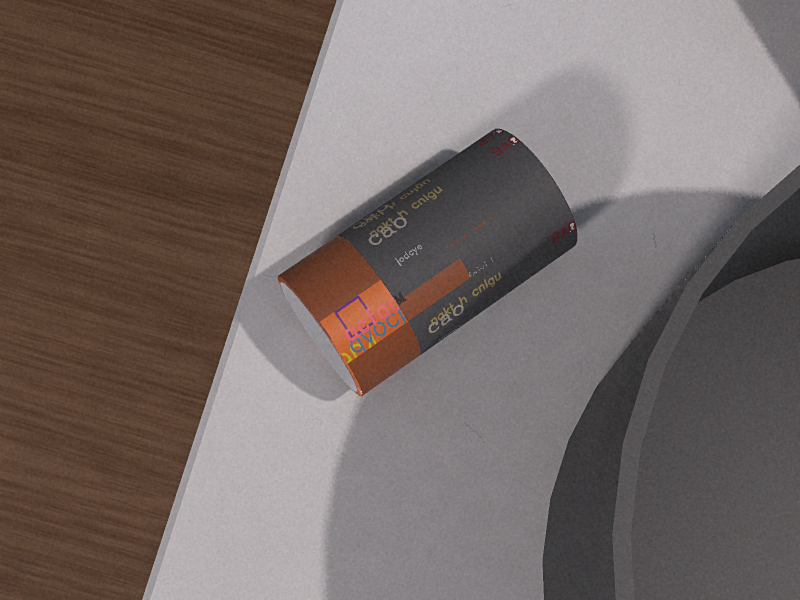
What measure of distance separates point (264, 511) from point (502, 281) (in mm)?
76

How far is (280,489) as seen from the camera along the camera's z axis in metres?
0.309

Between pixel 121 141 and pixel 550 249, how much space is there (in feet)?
3.134

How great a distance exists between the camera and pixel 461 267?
291mm

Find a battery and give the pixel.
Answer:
[430, 259]

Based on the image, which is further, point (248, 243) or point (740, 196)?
point (248, 243)

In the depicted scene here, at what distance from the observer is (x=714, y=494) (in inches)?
12.17

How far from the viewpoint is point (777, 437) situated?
12.32 inches

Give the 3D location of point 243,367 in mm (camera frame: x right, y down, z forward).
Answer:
(-37, 16, 316)

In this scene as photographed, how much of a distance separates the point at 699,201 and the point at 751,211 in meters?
0.102

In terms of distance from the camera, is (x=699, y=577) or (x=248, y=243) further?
(x=248, y=243)

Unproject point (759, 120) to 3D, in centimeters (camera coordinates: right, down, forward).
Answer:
(9.0, -4.5, 33.5)

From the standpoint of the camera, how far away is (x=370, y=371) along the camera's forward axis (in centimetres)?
29.1

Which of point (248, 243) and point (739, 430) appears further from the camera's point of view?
point (248, 243)

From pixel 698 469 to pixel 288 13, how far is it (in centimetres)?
99.2

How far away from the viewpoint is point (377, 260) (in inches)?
11.38

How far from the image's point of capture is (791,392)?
315 mm

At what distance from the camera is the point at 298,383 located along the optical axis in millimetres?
315
